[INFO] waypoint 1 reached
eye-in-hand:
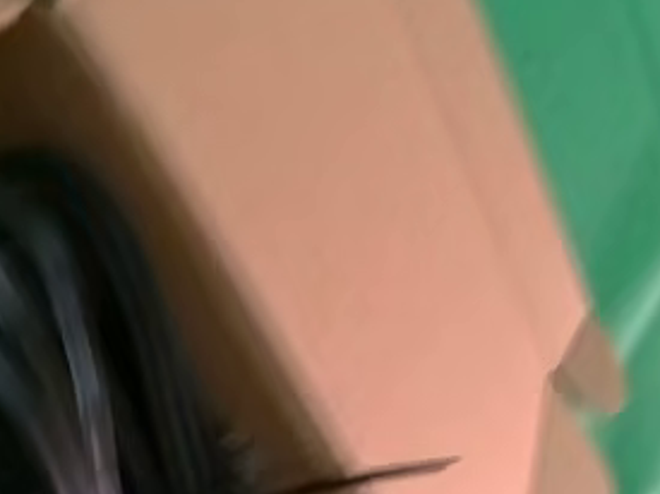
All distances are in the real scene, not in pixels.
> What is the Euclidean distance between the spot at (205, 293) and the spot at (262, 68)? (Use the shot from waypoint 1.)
I get 6.5 cm.
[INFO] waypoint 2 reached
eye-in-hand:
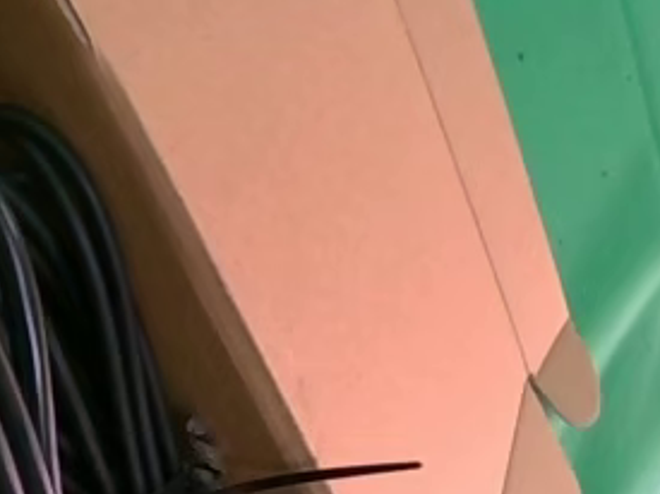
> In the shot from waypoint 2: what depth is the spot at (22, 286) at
Approximately 16.5 cm.
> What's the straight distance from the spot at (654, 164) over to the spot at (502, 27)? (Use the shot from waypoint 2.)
About 14.8 cm.
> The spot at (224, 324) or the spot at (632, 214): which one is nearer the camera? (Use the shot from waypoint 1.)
The nearer one is the spot at (224, 324).
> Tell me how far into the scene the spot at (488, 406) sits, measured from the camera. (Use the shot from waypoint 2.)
It's 34.5 cm away.
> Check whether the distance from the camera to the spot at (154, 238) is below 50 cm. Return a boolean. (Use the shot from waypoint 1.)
True
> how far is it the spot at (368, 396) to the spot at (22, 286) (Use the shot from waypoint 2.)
11.3 cm
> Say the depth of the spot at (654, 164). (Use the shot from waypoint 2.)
It's roughly 50.3 cm from the lens.
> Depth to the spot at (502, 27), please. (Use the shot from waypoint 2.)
About 39.8 cm.
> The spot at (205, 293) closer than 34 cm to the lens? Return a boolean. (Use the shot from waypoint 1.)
True
